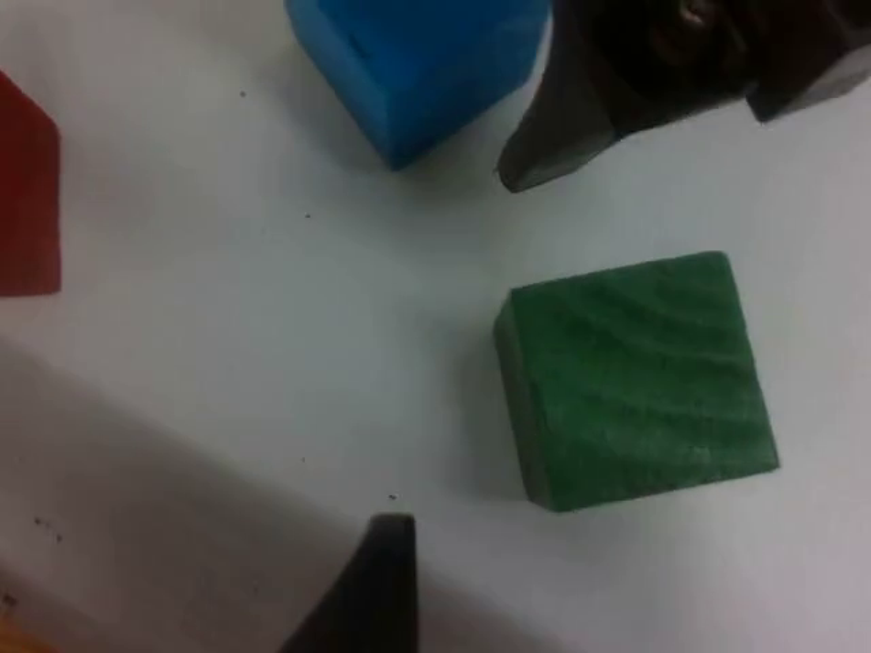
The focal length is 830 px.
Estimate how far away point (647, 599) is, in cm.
21.5
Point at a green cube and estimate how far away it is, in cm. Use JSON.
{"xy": [636, 382], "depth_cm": 17.5}
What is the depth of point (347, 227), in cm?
23.2
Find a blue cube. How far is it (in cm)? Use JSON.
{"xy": [410, 61], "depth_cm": 18.9}
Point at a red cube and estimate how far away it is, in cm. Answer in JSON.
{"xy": [27, 204], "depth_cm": 22.4}
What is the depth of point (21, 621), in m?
0.21
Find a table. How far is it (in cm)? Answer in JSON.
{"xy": [274, 342], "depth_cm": 22.7}
